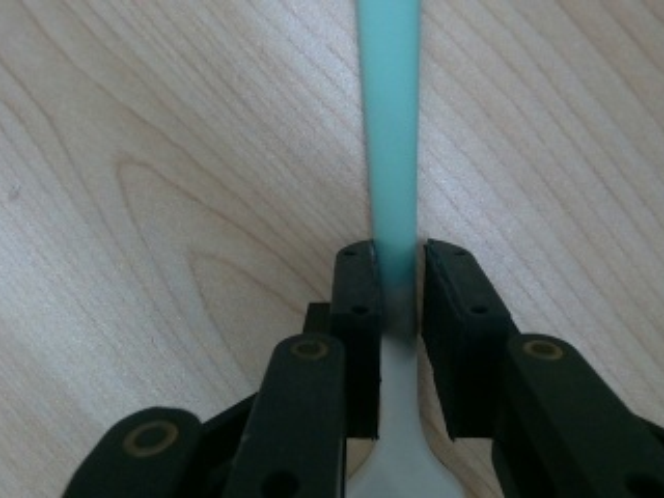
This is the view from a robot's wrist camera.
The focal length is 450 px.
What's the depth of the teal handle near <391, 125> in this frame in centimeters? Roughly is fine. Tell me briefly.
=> Approximately 9 cm.
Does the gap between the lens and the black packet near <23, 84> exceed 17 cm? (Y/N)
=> I can't find the black packet in this picture.
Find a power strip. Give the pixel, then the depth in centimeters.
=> No power strip in view, so I can't say.
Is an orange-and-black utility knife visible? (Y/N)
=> N
